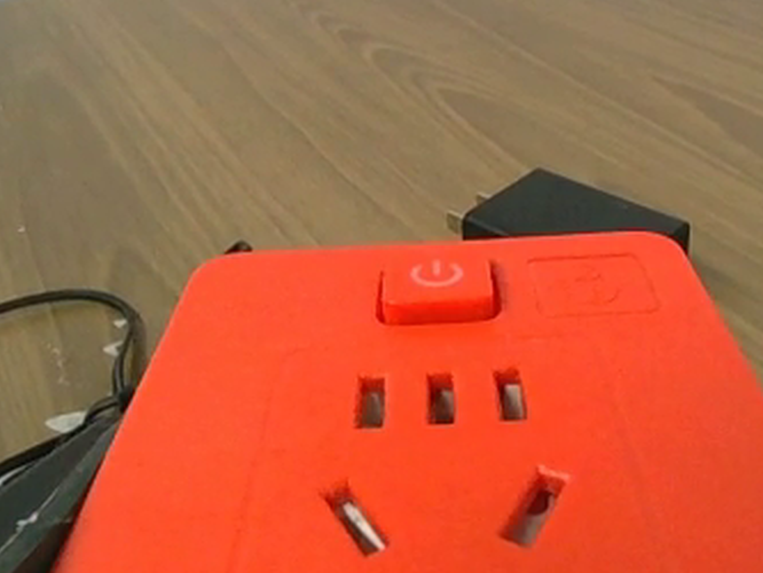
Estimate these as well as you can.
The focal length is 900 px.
(1) How big is the gap between the gripper tips and the orange power strip near column 452, row 473? I need it in cm.
Solution: 2.7
